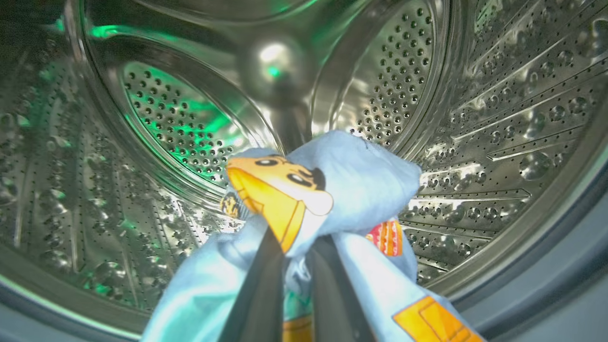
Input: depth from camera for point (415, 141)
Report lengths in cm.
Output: ~34.9 cm
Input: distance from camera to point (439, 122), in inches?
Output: ~12.9 in
